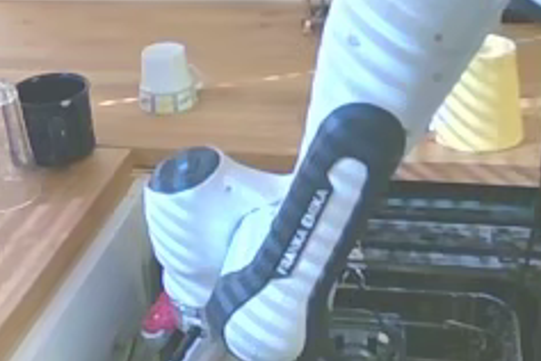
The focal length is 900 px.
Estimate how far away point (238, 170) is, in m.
0.799
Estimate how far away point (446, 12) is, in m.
0.596
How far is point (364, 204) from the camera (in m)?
0.648
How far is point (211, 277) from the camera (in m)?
0.815
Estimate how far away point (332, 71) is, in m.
0.645
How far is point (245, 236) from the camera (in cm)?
76.4
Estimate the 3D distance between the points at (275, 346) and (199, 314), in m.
0.139
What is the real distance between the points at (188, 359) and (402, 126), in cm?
34.3
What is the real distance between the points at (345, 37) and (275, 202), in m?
0.198
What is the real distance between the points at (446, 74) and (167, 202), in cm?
26.7
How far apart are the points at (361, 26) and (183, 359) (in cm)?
38.1
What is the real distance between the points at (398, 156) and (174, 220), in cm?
22.5
